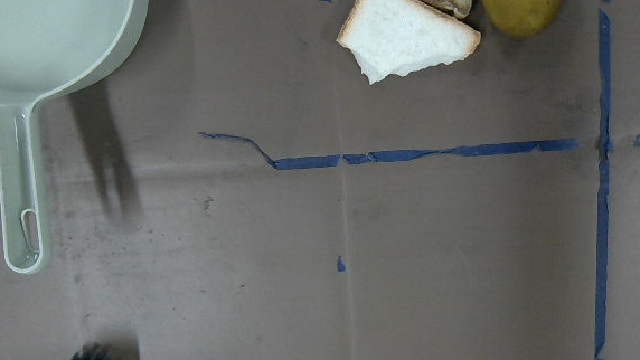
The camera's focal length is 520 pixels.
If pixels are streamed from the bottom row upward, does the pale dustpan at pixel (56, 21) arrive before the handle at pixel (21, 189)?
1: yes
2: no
2: no
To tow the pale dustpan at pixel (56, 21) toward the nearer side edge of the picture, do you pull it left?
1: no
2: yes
2: yes
